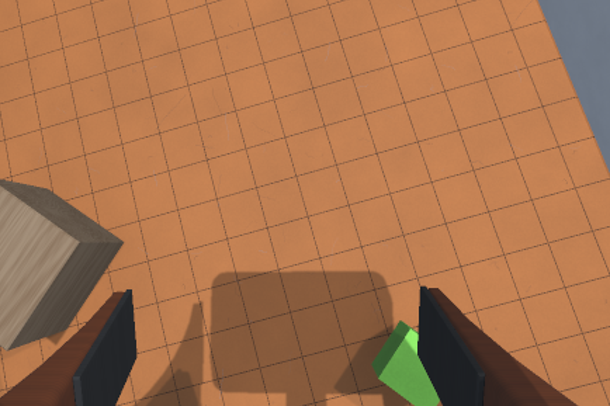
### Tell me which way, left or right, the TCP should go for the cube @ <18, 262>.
The cube @ <18, 262>? left.

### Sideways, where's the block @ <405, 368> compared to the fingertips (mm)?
Should be 49 millimetres to the right.

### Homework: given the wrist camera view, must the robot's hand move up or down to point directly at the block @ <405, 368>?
Move down in the image.

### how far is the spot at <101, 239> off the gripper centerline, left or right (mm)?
71 millimetres to the left to line up with the spot at <101, 239>.

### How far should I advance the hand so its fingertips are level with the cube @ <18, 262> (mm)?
Roughly 63 millimetres.

